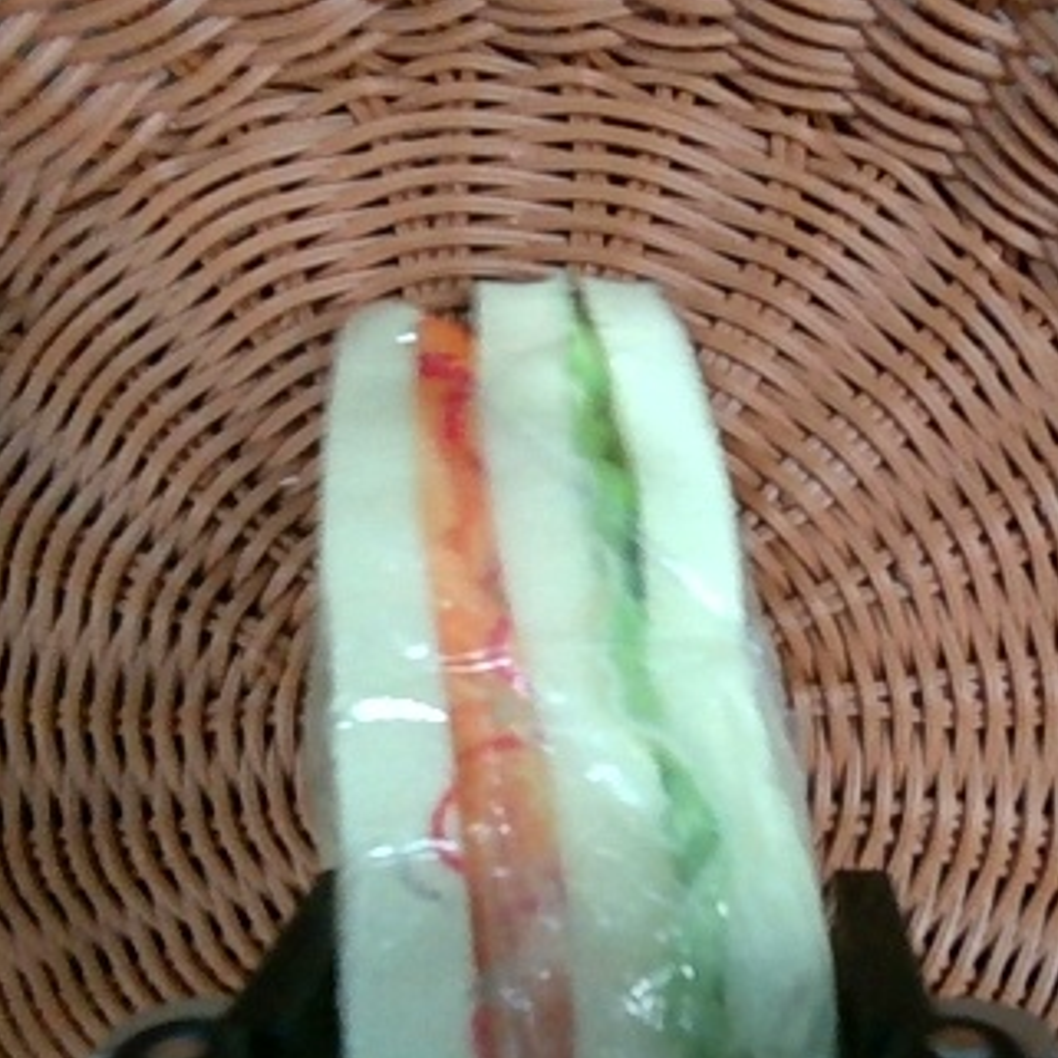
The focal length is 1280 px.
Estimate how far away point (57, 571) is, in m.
0.202
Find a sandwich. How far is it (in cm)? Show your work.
Pixel: (588, 980)
Endpoints: (329, 814), (795, 777)
Size in the image = √((795 - 329)² + (814 - 777)²) = 467 px
True size ≈ 5.0 cm
Depth = focal length × true size / size in the image = 1280 × 5.0 / 467 = 13.7 cm
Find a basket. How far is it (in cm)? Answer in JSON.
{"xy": [149, 47], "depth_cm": 18.4}
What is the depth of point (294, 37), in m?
0.190
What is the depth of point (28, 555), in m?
0.201
